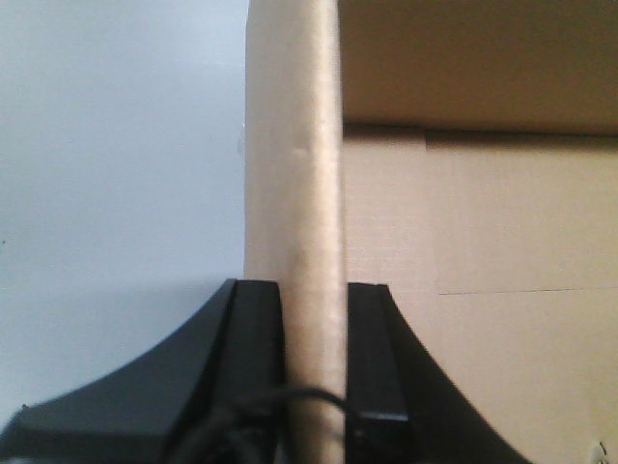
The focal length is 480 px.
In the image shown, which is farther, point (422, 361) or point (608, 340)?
point (608, 340)

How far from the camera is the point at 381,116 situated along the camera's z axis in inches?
13.40

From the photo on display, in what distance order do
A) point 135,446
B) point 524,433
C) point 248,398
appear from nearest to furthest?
point 135,446 < point 248,398 < point 524,433

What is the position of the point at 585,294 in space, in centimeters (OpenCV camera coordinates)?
(20.9, 6.1, 34.6)

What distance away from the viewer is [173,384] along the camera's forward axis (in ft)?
0.23

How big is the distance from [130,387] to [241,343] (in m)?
0.02

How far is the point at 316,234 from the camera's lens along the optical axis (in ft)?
0.31

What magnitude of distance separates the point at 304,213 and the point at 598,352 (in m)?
0.33

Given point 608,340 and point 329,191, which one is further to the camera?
point 608,340

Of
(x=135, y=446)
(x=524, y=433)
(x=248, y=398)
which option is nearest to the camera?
(x=135, y=446)

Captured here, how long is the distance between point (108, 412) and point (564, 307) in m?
0.35

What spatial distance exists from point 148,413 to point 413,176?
312 millimetres

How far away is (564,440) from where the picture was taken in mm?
307

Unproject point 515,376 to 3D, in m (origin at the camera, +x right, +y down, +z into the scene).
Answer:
(0.143, 0.109, 0.312)

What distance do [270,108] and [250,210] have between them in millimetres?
52

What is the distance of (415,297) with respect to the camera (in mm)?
321

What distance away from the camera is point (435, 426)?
67 mm

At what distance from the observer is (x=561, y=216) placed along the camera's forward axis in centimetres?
36.3

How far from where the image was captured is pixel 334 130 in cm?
10.3

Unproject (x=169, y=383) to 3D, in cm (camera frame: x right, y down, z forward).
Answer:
(-1.9, 2.5, 6.9)

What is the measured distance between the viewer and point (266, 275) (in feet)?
0.41

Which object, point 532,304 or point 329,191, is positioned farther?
point 532,304

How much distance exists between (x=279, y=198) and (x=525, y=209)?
298 mm
